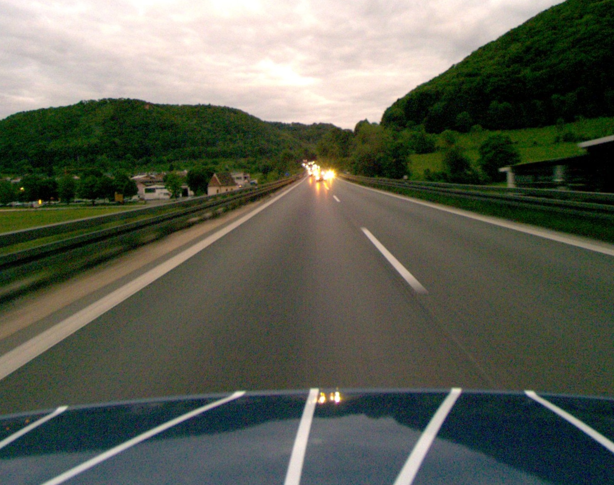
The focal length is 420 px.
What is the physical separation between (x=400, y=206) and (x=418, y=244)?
1031cm

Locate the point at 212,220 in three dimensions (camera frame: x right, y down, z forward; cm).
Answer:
(-375, -92, 1680)

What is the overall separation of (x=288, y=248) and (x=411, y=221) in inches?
231

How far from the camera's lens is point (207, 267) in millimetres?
8087

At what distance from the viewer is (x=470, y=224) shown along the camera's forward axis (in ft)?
41.3

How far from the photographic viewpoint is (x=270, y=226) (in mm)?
14009

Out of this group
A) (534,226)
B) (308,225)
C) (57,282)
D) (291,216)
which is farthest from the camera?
(291,216)

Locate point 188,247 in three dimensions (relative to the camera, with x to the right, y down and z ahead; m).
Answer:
(-2.89, 0.09, 10.44)

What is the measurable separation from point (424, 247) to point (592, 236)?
362 centimetres

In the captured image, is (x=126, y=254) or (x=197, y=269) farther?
(x=126, y=254)

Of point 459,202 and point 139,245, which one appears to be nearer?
point 139,245

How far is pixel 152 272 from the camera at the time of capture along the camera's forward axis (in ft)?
25.5

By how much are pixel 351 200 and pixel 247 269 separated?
17.3 metres

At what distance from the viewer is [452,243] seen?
31.6 feet

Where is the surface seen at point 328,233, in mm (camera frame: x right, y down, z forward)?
(617, -290, 12007)

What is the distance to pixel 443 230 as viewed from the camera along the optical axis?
11.8 m

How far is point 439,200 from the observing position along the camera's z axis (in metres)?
20.2

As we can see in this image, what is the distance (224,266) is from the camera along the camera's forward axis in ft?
26.5

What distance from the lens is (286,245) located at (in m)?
10.2

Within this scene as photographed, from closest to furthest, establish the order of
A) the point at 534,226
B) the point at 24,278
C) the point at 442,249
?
the point at 24,278 → the point at 442,249 → the point at 534,226

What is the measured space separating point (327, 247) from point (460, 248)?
292 cm

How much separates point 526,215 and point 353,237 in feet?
17.9

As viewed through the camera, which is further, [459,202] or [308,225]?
[459,202]
